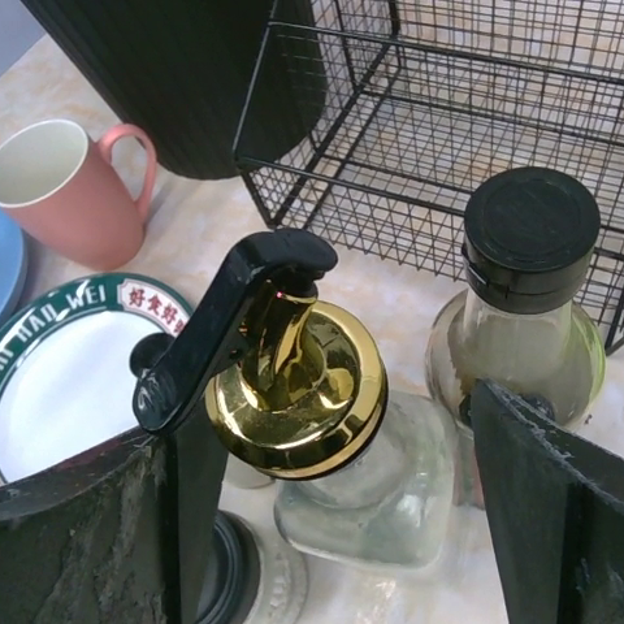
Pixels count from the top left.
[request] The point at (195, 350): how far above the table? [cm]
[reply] 28.9 cm
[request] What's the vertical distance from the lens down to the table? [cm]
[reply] 35.9 cm
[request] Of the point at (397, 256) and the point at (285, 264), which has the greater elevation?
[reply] the point at (285, 264)
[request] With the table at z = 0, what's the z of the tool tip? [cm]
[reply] 22.0 cm
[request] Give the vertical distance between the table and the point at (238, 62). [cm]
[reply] 10.7 cm
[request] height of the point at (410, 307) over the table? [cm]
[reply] 0.0 cm
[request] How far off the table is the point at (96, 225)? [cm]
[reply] 5.7 cm
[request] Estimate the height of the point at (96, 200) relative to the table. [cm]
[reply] 7.4 cm
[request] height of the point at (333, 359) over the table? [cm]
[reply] 26.5 cm
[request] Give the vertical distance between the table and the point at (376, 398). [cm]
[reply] 25.8 cm
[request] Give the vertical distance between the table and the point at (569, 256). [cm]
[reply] 24.8 cm
